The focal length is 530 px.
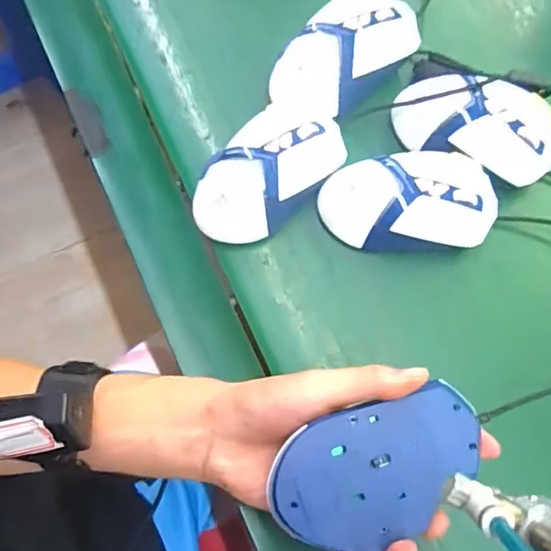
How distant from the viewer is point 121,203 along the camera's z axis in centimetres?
41.8

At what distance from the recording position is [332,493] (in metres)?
0.26

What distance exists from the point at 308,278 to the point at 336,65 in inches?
6.38

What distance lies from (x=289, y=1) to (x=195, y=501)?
48.7 centimetres

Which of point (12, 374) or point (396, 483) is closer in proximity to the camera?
point (396, 483)

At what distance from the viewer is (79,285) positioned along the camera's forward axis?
123.8cm

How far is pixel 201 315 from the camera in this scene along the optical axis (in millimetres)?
409

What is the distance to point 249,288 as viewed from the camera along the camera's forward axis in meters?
0.38

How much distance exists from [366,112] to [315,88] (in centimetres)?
4.5

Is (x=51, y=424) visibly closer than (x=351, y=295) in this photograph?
Yes

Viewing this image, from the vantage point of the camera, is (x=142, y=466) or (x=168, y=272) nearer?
(x=142, y=466)

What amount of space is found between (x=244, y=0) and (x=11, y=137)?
3.470ft

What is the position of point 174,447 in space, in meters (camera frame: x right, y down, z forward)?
(-0.059, 0.102, 0.301)

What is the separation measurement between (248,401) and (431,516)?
115 millimetres

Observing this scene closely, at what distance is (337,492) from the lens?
259 millimetres

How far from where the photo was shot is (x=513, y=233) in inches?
15.38

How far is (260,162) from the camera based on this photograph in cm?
37.6

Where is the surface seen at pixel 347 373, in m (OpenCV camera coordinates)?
(0.039, 0.054, 0.277)

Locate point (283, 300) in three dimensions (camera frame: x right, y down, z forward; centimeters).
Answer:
(0.6, 2.0, 37.7)

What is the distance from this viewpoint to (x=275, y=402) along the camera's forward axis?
27.8 cm

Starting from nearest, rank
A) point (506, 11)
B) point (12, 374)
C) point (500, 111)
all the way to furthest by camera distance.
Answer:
point (12, 374), point (500, 111), point (506, 11)

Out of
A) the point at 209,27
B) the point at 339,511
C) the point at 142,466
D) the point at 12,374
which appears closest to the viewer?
the point at 339,511

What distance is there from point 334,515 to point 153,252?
0.24 meters
